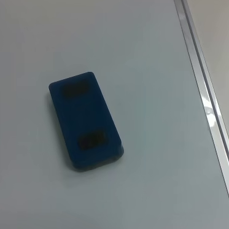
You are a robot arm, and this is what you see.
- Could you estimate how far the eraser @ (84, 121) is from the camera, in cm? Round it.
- 40 centimeters.
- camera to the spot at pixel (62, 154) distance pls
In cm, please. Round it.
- Looks like 41 centimeters.
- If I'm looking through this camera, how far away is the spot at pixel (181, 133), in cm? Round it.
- That's 41 centimeters.
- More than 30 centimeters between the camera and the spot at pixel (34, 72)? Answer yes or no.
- Yes.
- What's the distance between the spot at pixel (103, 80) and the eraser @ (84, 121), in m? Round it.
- It comes to 0.09 meters.
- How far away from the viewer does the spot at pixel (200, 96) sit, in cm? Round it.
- Roughly 44 centimeters from the viewpoint.
